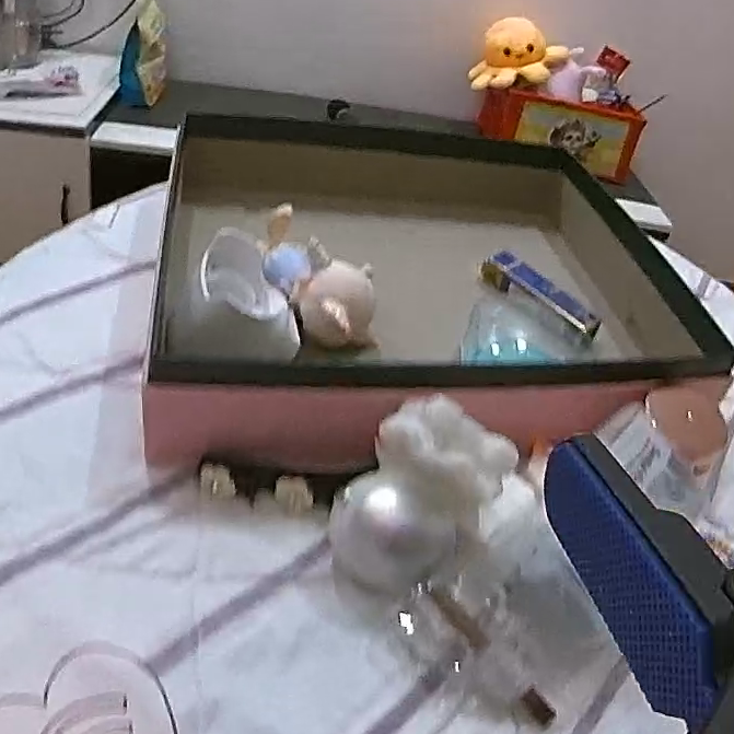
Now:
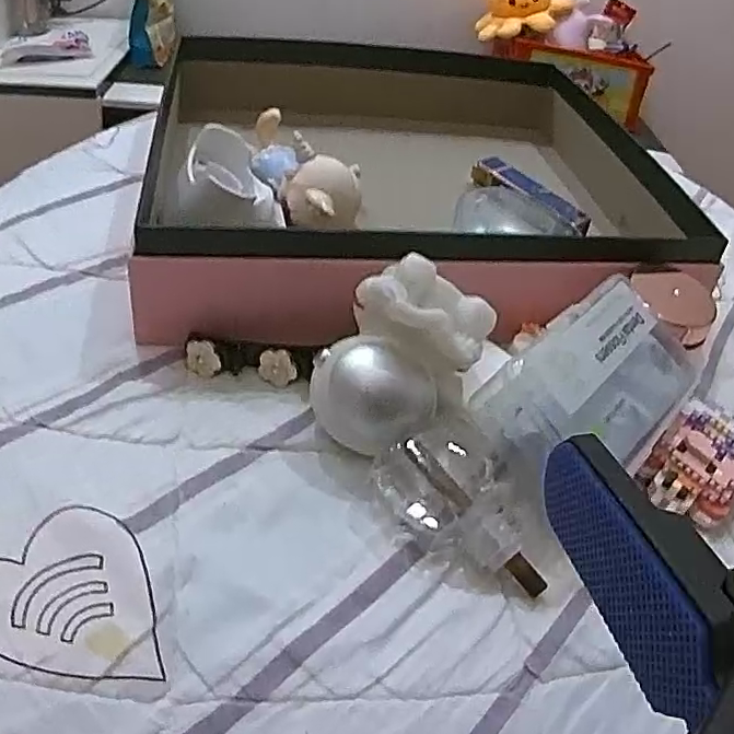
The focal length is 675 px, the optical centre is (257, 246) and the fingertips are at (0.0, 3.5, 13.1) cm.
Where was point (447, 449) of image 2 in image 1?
[464, 581]
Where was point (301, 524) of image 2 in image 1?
[320, 661]
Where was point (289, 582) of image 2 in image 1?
[310, 721]
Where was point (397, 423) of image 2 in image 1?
[417, 563]
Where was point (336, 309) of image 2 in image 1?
[353, 436]
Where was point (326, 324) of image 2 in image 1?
[343, 450]
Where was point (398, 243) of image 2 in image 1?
[419, 375]
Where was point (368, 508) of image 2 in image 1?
[385, 642]
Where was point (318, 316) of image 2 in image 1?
[335, 443]
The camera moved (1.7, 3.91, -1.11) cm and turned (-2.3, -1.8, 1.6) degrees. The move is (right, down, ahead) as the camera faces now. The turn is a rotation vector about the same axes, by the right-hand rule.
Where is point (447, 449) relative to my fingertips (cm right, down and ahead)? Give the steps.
Match in image 1: (464, 581)
Lens distortion: too large to triangulate
Estimated depth: about 22.3 cm
Right of the camera: about 6.7 cm
Down from the camera: about 7.1 cm
From the fingertips = (right, down, depth) - fingertips = (6.7, 7.1, 22.3) - (0.0, 3.5, 13.1) = (6.7, 3.6, 9.2) cm
Would closing now pinch that exact spot? no
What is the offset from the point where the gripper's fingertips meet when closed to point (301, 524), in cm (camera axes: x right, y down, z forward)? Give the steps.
Match in image 1: (320, 661)
Lens distortion: too large to triangulate
Estimated depth: about 21.4 cm
Right of the camera: about 1.5 cm
Down from the camera: about 9.4 cm
From the fingertips = (right, down, depth) - fingertips = (1.5, 9.4, 21.4) - (0.0, 3.5, 13.1) = (1.5, 5.9, 8.3) cm
Would closing now pinch that exact spot? no
